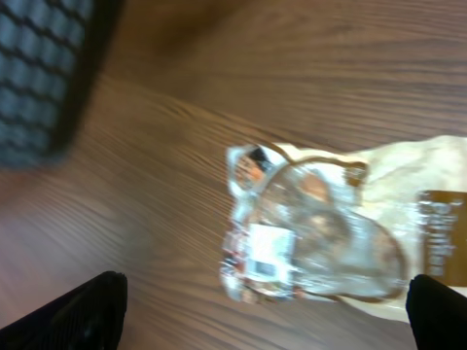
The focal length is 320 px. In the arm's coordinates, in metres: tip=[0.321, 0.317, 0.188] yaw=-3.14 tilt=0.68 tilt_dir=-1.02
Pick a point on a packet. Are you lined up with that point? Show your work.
Packet: pixel (356, 220)
Where the gripper would land, going straight down: (356, 243)
Offset right in the picture ≈ 0.001 m
Offset up in the picture ≈ 0.020 m
Picture right, in the arm's axes = (cos(yaw), sin(yaw)) = (cos(-3.14), sin(-3.14)) = (-1.000, -0.002)
Picture up, in the arm's axes = (-sin(yaw), cos(yaw)) = (0.002, -1.000)
Move = offset right × picture right + offset up × picture up = 0.001 × (-1.000, -0.002) + 0.020 × (0.002, -1.000) = (-0.001, -0.020) m
Target = tip + move = (0.321, 0.317) + (-0.001, -0.020) = (0.320, 0.297) m
Distance to move = √((-0.001)² + (-0.020)²) = 0.02002 m
Lined up (within 0.02 m)? 0.02002 ≥ 0.02, so no
